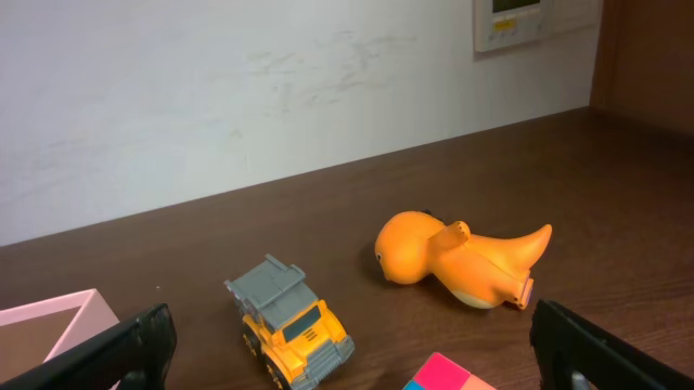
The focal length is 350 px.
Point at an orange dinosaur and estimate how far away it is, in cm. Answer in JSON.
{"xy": [480, 264], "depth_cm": 27.1}
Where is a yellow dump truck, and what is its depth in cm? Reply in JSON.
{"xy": [297, 339], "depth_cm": 25.5}
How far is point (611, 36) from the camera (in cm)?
61.8
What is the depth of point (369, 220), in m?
0.457
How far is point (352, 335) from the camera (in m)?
0.300
